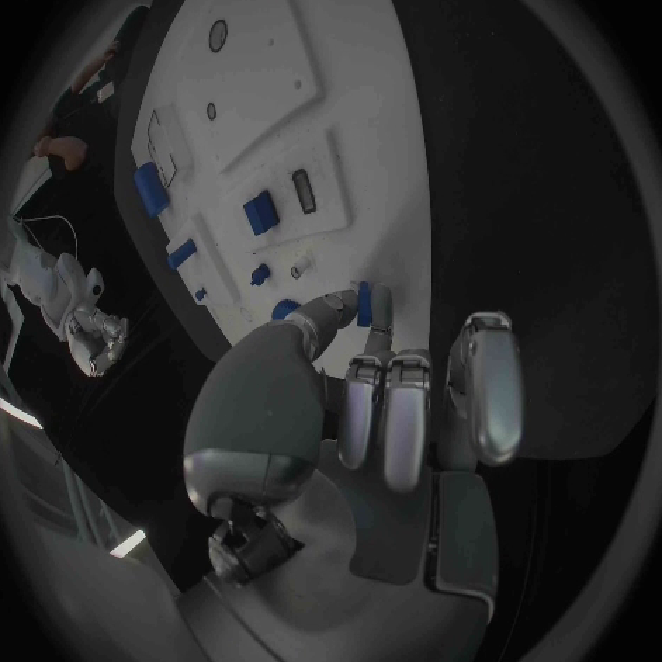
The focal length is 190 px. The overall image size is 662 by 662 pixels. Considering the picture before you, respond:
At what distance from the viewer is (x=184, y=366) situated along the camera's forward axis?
86.4cm

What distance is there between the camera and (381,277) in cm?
13.7

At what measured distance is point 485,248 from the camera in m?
0.092

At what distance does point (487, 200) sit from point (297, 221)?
0.125 meters

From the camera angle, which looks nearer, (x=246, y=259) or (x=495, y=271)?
(x=495, y=271)

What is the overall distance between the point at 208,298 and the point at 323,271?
22.6 centimetres

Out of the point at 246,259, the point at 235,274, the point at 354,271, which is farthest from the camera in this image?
the point at 235,274

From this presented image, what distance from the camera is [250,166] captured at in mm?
125

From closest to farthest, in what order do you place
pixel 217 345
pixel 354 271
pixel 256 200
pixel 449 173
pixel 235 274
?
pixel 449 173
pixel 256 200
pixel 354 271
pixel 235 274
pixel 217 345

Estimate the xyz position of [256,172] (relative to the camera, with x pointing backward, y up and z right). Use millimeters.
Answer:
(-118, 94, -55)

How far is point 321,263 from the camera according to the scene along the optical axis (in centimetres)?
15.7

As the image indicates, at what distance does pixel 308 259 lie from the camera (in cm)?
16.0

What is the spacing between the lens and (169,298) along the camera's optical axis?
1.640 ft

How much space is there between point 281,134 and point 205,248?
15.7 centimetres

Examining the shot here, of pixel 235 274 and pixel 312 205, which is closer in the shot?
pixel 312 205

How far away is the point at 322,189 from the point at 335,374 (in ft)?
0.619

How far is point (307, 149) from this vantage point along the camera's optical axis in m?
0.096

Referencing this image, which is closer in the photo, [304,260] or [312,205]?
[312,205]

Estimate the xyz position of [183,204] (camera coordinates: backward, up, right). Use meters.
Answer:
(-0.188, 0.134, -0.195)

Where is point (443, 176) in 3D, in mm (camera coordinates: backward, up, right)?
(-83, 69, 62)

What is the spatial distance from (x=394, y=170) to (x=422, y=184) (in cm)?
1.7

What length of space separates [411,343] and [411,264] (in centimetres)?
6.2

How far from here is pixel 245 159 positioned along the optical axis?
123mm
